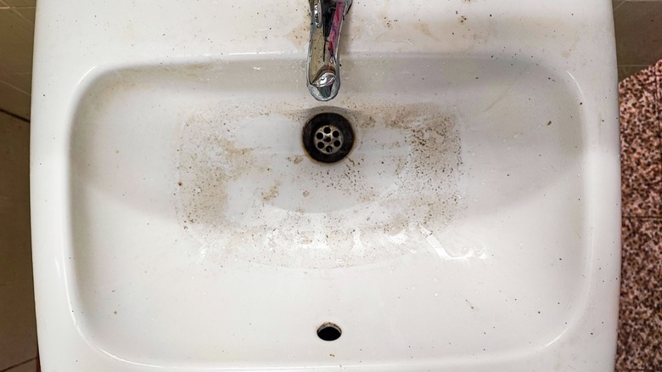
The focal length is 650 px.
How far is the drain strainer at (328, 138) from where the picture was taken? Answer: 26.8 inches.
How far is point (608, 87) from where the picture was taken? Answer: 23.2 inches.
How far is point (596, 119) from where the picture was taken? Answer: 23.2 inches.
